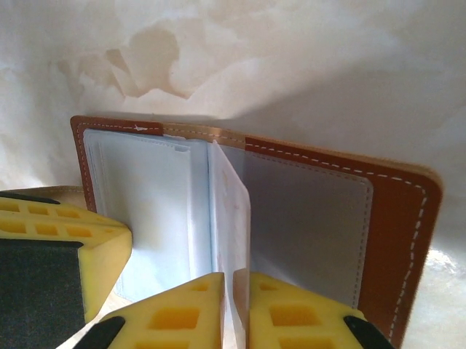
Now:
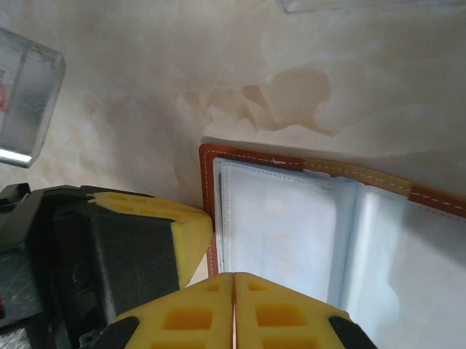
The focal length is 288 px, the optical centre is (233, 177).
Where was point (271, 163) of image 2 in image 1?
[135, 131]
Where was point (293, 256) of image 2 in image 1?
[158, 227]
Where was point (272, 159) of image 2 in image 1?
[135, 126]
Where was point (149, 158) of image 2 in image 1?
[34, 136]
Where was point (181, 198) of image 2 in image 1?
[68, 178]
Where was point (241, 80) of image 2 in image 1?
[104, 44]
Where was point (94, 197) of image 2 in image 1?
out of view
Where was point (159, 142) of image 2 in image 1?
[41, 118]
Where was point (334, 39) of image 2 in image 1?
out of view
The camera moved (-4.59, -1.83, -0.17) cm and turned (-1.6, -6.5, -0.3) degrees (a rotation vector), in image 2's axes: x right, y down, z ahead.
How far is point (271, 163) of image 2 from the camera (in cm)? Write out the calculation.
Match in image 1: (135, 131)
Lens distortion: small
Without the rotation = (135, 131) rotated by (1.6, 6.5, 0.3) degrees = (170, 124)
Disparity in x = 170 - 271 = -101 px
Pixels from centre = 170 - 233 = -63 px
Depth = (focal length * move right - pixels from centre * move ahead) / disparity = (288 * (-4.59) - (-63) * (-0.17)) / (-101) = (-1321.92 - 10.71) / (-101) = -1332.63 / (-101) = 13.2 cm
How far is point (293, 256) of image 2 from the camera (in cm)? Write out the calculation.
Match in image 1: (158, 227)
Lens distortion: small
Without the rotation = (158, 227) rotated by (1.6, 6.5, 0.3) degrees = (192, 217)
Disparity in x = 192 - 293 = -101 px
Pixels from centre = 192 - 233 = -41 px
Depth = (focal length * move right - pixels from centre * move ahead) / disparity = (288 * (-4.59) - (-41) * (-0.17)) / (-101) = (-1321.92 - 6.97) / (-101) = -1328.89 / (-101) = 13.2 cm
